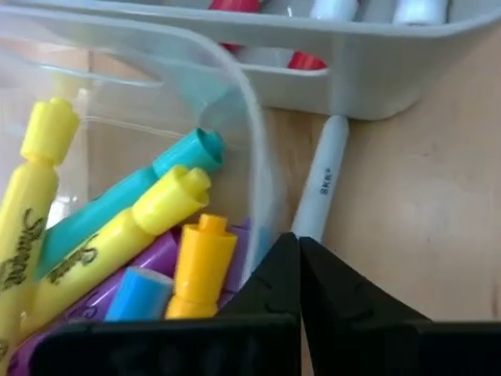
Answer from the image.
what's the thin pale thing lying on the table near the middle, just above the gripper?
it's a light grey or white marker with small dark writing on it.
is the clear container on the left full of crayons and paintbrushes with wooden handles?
no, the clear container holds colorful plastic markers or highlighters.
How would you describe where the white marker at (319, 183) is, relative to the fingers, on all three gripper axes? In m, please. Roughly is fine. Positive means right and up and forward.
(0.01, 0.01, 0.03)
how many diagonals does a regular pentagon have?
a regular pentagon has five diagonals.
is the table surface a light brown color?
yes, it's light brown
